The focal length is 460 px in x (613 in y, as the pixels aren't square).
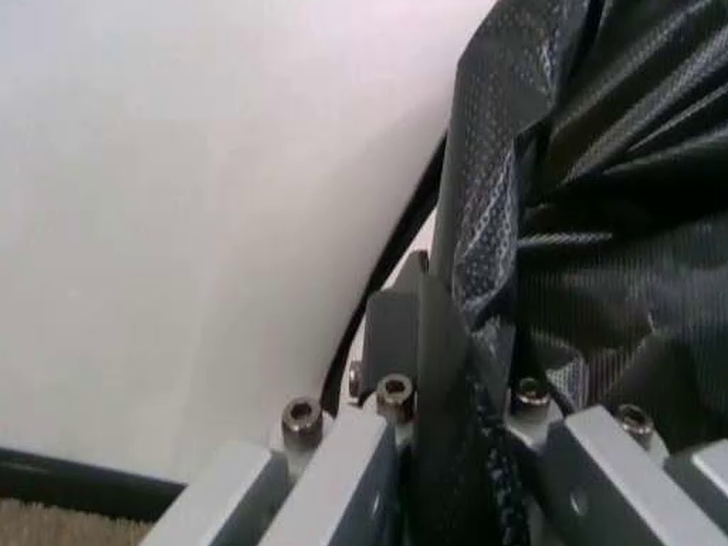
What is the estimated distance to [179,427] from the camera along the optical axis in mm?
438

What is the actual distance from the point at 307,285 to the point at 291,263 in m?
0.022

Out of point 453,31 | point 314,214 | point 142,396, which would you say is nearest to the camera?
point 453,31

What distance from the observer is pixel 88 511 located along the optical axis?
1.536 ft

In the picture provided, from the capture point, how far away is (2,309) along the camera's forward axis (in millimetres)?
343

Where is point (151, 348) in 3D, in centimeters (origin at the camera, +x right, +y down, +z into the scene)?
(-17.2, 4.6, 38.4)

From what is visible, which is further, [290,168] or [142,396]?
[142,396]

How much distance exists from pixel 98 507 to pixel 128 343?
17.6cm

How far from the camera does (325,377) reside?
0.426 m

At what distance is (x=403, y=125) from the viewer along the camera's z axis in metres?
0.320

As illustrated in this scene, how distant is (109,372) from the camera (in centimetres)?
39.0

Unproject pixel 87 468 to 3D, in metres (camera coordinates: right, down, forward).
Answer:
(-0.260, 0.138, 0.447)

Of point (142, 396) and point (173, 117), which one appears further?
point (142, 396)

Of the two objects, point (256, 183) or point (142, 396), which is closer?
point (256, 183)

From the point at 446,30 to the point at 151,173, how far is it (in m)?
0.204

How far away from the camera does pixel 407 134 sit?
0.324m

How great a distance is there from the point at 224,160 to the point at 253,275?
77 mm

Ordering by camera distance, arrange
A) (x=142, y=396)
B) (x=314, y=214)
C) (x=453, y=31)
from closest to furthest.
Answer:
(x=453, y=31), (x=314, y=214), (x=142, y=396)

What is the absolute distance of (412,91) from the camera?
309 mm

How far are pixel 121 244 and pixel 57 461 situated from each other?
0.210 meters

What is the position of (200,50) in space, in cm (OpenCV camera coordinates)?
(-9.5, -9.8, 27.7)

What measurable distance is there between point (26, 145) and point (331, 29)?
0.625 feet

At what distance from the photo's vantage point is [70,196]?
12.16 inches
